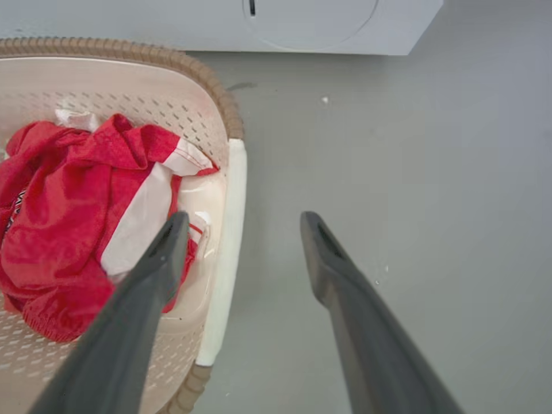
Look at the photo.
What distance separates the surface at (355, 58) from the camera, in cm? Approximately 36 centimeters.
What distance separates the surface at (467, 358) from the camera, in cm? Approximately 30 centimeters.
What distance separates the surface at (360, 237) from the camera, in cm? Approximately 32 centimeters.
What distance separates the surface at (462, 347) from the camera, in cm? Approximately 30 centimeters.
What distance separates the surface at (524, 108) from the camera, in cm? Approximately 35 centimeters.
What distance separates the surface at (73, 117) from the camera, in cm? Approximately 26 centimeters.
